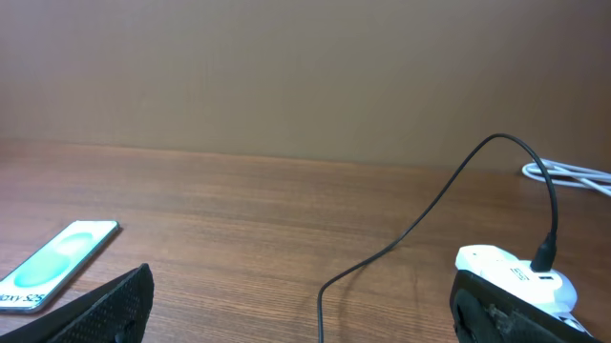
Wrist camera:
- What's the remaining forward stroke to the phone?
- 16.6 cm
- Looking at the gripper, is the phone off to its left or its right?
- left
